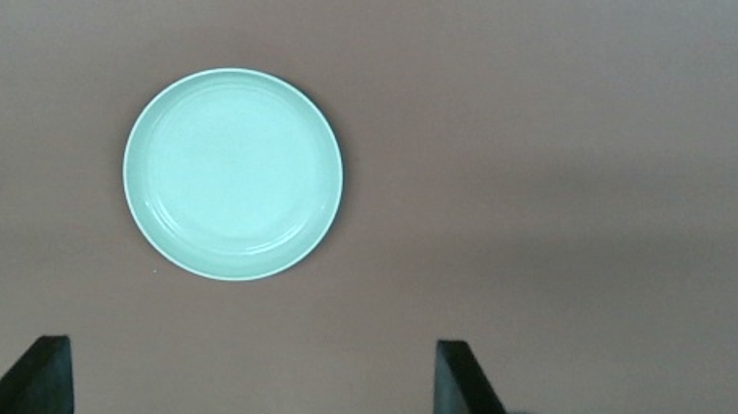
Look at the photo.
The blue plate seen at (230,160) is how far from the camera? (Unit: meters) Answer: 0.577m.
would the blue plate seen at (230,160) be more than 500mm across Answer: No.
